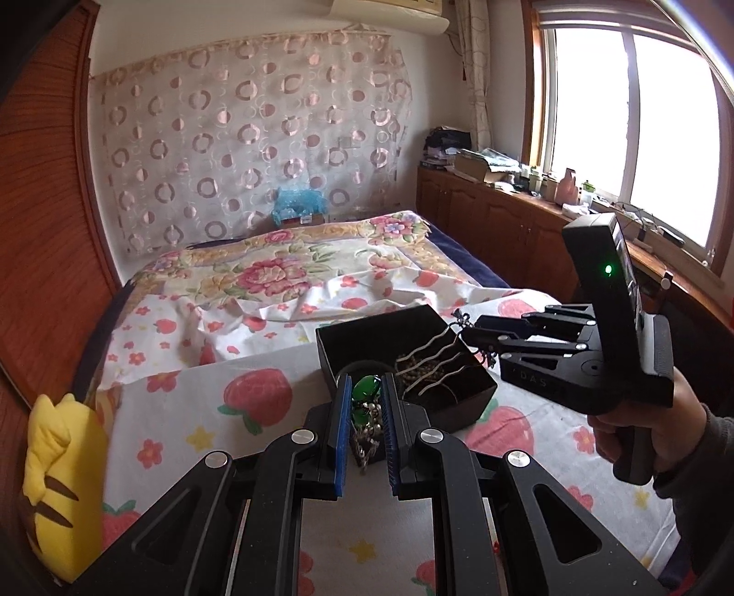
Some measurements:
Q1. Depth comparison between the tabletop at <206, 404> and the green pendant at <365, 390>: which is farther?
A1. The tabletop is the more distant one.

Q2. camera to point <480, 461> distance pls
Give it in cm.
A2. It's about 6.8 cm away.

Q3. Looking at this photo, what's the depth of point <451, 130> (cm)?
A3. It's roughly 175.6 cm from the lens.

